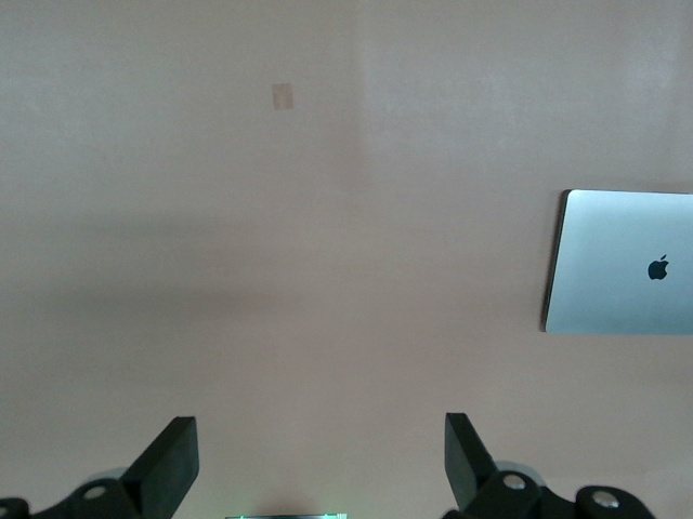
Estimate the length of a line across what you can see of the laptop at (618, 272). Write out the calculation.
True size ≈ 21.2 cm
Edges: (618, 191), (618, 333)
Size in the image = 333 − 191 = 142 px
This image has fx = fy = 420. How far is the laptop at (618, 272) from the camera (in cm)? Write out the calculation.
Distance = focal length × true size / size in the image = 420 × 21.2 / 142 = 62.7 cm
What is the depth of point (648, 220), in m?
0.581
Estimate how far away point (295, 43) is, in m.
0.500
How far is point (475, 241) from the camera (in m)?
0.578
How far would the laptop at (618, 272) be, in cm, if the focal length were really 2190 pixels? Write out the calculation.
Distance = focal length × true size / size in the image = 2190 × 21.2 / 142 = 327.0 cm
